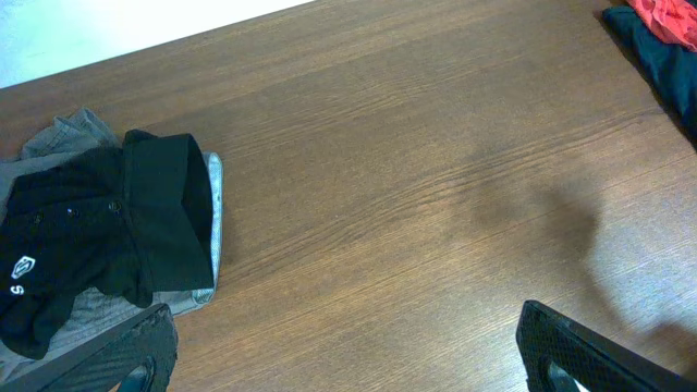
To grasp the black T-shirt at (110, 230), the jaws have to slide left.
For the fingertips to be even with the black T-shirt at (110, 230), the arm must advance 239 millimetres.
